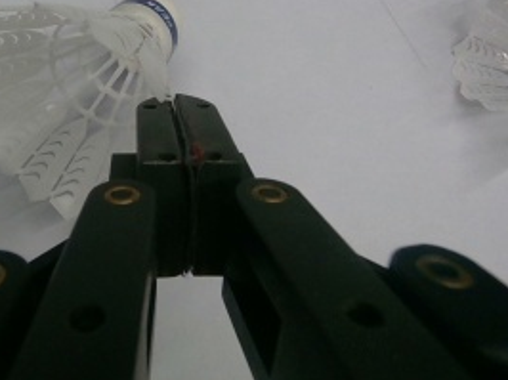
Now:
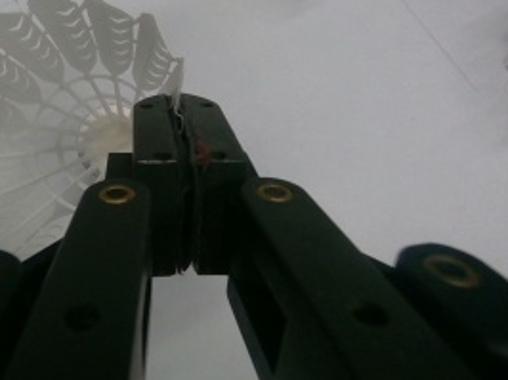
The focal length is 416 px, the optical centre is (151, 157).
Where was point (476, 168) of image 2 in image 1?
[422, 140]
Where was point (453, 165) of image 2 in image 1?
[403, 134]
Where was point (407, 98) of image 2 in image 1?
[366, 68]
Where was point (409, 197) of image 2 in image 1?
[362, 160]
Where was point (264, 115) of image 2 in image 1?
[233, 68]
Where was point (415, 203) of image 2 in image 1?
[367, 166]
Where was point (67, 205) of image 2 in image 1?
[27, 136]
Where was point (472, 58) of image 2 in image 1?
[425, 40]
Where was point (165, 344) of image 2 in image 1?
hidden
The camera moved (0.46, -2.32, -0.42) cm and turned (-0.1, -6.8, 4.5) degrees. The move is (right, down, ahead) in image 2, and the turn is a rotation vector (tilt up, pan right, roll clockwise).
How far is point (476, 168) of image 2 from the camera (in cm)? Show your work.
Match in image 1: (422, 140)
Lens distortion: small
Without the rotation = (422, 140) rotated by (0.1, 6.8, -4.5) degrees = (496, 112)
Disparity in y = 112 − 168 = -56 px
Pixels from centre = 112 − 157 = -45 px
Depth = (focal length × move down − pixels from centre × move ahead) ÷ disparity = (416 × (-2.32) − (-45) × (-0.42)) ÷ (-56) = (-965.12 − 18.9) ÷ (-56) = -984.02 ÷ (-56) = 17.6 cm
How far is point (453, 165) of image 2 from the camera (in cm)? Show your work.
Match in image 1: (403, 134)
Lens distortion: small
Without the rotation = (403, 134) rotated by (0.1, 6.8, -4.5) degrees = (473, 108)
Disparity in y = 108 − 165 = -57 px
Pixels from centre = 108 − 157 = -49 px
Depth = (focal length × move down − pixels from centre × move ahead) ÷ disparity = (416 × (-2.32) − (-49) × (-0.42)) ÷ (-57) = (-965.12 − 20.58) ÷ (-57) = -985.7 ÷ (-57) = 17.3 cm
